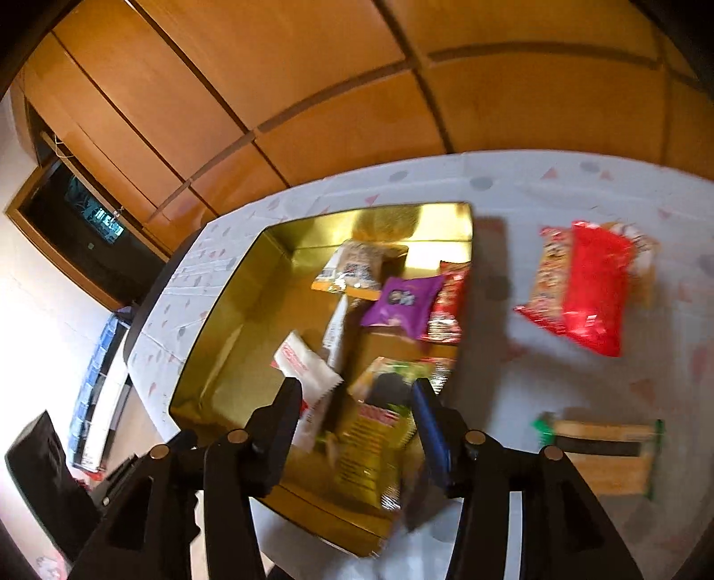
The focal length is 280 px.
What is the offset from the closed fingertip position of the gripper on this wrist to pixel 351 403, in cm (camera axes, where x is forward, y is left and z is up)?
(9.2, 0.3, -4.0)

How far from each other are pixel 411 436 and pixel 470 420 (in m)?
0.047

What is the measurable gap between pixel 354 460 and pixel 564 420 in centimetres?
14.8

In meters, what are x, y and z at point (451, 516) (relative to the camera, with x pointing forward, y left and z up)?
(0.138, -0.066, -0.138)

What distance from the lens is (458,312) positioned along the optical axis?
20.4 cm

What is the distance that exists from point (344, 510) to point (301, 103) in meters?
0.570

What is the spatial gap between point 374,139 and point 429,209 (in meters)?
0.270

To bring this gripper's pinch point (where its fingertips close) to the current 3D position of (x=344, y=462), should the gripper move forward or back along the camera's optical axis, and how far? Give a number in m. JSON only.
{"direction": "forward", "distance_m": 0.032}

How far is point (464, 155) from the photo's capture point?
0.343 m

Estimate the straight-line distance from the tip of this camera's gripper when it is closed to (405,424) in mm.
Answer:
60

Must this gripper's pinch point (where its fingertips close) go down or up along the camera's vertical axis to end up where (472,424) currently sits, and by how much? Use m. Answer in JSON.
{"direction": "down", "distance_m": 0.043}

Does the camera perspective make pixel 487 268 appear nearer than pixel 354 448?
No

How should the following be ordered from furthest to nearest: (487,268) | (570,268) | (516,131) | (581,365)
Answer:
1. (516,131)
2. (487,268)
3. (570,268)
4. (581,365)

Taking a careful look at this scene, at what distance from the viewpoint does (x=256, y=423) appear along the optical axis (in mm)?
83

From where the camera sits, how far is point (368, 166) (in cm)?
46.9

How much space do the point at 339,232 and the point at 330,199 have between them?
148 millimetres

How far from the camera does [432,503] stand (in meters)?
0.150

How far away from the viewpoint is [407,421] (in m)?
0.165

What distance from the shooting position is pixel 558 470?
53mm

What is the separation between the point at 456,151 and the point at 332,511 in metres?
0.500

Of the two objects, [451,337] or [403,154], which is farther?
[403,154]

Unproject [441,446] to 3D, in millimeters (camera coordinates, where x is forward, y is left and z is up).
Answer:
(75, -27, -42)

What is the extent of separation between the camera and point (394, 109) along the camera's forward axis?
0.345 metres

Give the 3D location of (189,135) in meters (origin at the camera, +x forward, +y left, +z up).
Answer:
(0.509, 0.427, 0.455)

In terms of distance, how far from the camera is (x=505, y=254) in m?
0.230

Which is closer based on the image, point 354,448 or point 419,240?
point 354,448

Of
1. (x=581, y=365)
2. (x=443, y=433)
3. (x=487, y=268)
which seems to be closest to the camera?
(x=443, y=433)
